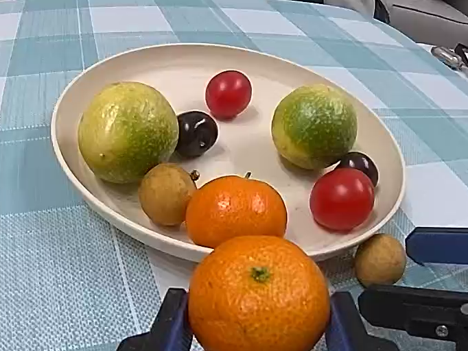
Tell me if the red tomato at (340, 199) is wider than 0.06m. no
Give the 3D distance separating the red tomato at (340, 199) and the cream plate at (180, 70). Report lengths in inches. ~6.2in
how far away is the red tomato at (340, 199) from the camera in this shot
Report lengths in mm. The depth is 194mm.
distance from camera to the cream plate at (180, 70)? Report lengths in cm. 28.6cm or so.
